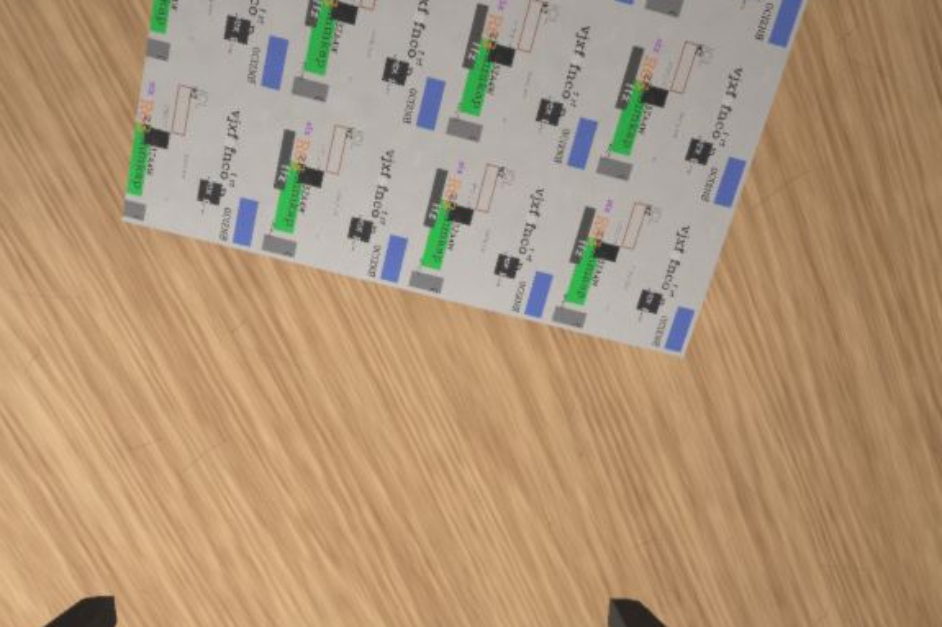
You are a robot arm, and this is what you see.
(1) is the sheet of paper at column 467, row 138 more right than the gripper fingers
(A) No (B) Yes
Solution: (B)
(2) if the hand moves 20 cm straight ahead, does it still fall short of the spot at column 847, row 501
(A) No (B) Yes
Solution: (B)
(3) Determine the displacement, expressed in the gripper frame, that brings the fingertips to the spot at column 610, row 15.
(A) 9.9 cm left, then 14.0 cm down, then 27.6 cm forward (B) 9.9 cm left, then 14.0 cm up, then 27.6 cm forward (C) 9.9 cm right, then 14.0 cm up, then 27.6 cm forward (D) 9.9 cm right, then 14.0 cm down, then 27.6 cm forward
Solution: (C)
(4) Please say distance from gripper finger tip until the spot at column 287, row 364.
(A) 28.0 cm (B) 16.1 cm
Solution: (A)
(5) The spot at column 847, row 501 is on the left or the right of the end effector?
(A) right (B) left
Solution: (A)
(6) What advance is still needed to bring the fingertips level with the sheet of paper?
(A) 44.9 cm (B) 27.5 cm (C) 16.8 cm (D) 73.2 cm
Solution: (B)
